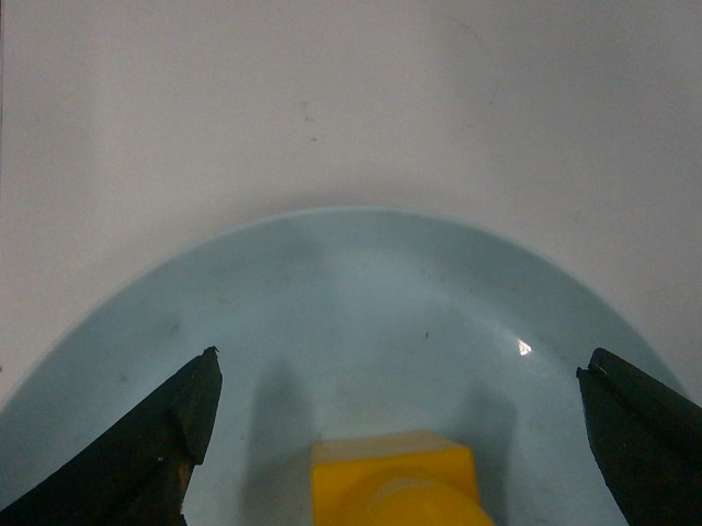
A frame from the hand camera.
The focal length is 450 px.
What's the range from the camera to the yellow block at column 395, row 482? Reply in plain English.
The distance between the lens and the yellow block at column 395, row 482 is 3.0 inches.
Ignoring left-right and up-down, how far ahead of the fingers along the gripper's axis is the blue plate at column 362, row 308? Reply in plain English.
Only counting the approach direction, the blue plate at column 362, row 308 is forward of the fingertip plane by 1.2 inches.
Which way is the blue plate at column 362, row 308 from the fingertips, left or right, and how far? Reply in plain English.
Centering the tool tip on the blue plate at column 362, row 308 calls for a sideways translation of 0.3 inches left.
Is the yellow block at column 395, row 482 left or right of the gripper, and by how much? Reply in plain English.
Measured sideways from the fingers, the position of the yellow block at column 395, row 482 is 0.1 inches left.
